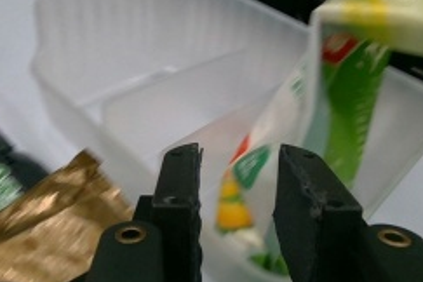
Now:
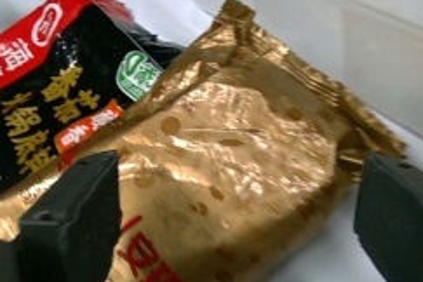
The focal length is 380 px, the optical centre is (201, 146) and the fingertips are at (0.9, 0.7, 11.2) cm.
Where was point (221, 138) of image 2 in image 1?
[67, 256]
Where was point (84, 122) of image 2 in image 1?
out of view
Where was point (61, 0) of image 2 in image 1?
out of view
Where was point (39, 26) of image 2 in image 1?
out of view
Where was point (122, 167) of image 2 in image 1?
out of view
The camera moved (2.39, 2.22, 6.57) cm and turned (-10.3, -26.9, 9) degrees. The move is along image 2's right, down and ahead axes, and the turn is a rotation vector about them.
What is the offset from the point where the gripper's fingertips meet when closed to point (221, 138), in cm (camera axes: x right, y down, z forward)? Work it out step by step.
Same point in image 1: (67, 256)
Lens distortion: small
With the camera's turn undone = (67, 256) rotated by (10.3, 26.9, -9) degrees = (264, 186)
Shift in y = 186 - 138 = 48 px
Pixels from centre = 186 - 146 = 40 px
Depth = (focal length * move down - pixels from centre * move ahead) / shift = (380 * 2.22 - 40 * 6.57) / 48 = (843.6 - 262.8) / 48 = 580.8 / 48 = 12.1 cm
Right of the camera = (x - centre x) * depth / focal length = (221 - 201) * 12.1 / 380 = 0.6 cm
Down from the camera = (y - centre y) * depth / focal length = (138 - 146) * 12.1 / 380 = -0.3 cm
From the fingertips = (right, down, depth) - fingertips = (0.6, -0.3, 12.1) - (0.9, 0.7, 11.2) = (-0.3, -1.0, 0.9) cm
Between the fingers? maybe
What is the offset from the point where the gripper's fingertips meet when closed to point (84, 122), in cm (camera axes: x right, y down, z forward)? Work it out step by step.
Same point in image 1: out of view, so can't triangulate
Depth: about 16.5 cm
Right of the camera = (x - centre x) * depth / focal length = (84 - 201) * 16.5 / 380 = -5.1 cm
Down from the camera = (y - centre y) * depth / focal length = (122 - 146) * 16.5 / 380 = -1.0 cm
From the fingertips = (right, down, depth) - fingertips = (-5.1, -1.0, 16.5) - (0.9, 0.7, 11.2) = (-6.0, -1.7, 5.3) cm
Between the fingers? no
